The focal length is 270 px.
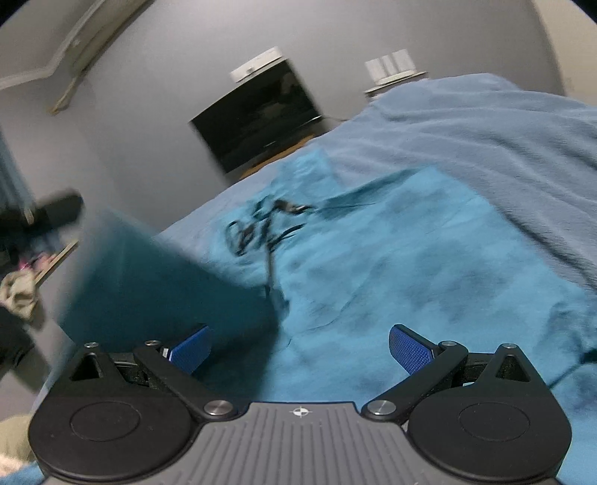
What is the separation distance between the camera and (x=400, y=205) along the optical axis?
0.357m

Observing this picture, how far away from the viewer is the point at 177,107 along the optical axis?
1689 mm

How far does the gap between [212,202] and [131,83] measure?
5.440ft

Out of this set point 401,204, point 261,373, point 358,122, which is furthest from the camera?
point 358,122

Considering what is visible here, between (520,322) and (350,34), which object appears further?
(350,34)

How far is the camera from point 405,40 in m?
1.315

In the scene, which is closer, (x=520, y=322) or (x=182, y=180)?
(x=520, y=322)

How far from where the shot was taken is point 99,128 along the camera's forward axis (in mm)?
1754

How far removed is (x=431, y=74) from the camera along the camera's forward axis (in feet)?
4.661

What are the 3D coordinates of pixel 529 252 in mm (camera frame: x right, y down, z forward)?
(190, -6, 172)

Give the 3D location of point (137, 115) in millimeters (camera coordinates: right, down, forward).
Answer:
(-1300, -1152, 1711)

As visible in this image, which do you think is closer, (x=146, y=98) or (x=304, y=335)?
(x=304, y=335)

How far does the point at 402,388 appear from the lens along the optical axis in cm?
6.4

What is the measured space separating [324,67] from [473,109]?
4.811 ft

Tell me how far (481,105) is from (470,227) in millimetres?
370

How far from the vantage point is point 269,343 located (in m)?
0.314

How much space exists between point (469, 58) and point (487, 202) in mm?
1969

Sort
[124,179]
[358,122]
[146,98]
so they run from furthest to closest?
[124,179] > [146,98] > [358,122]

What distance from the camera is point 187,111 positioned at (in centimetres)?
170.8

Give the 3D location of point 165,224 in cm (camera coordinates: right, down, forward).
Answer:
(-119.1, -31.3, 223.1)

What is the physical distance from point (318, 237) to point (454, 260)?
0.749 feet

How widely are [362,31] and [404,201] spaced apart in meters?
1.732

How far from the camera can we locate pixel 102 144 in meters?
1.834
